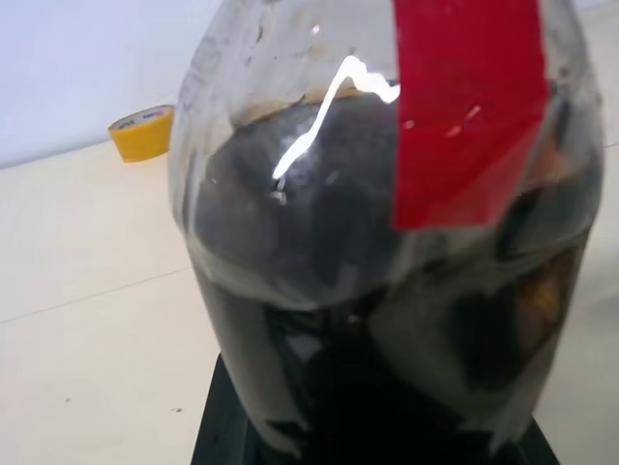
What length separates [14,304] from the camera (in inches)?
11.03

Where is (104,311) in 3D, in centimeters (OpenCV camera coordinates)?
(-13.6, 5.1, 25.0)

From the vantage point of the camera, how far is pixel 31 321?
0.258 metres

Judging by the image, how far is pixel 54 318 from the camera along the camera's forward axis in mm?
256

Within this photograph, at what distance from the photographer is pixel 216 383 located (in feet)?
0.223

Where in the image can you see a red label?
(464, 108)

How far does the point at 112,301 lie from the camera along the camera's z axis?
25.6 centimetres

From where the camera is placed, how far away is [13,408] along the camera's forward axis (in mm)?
198

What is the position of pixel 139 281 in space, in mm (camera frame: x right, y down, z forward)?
(-121, 34, 270)

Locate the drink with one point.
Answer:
(368,321)

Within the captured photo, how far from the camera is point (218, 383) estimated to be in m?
0.067

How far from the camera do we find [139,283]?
0.268 metres
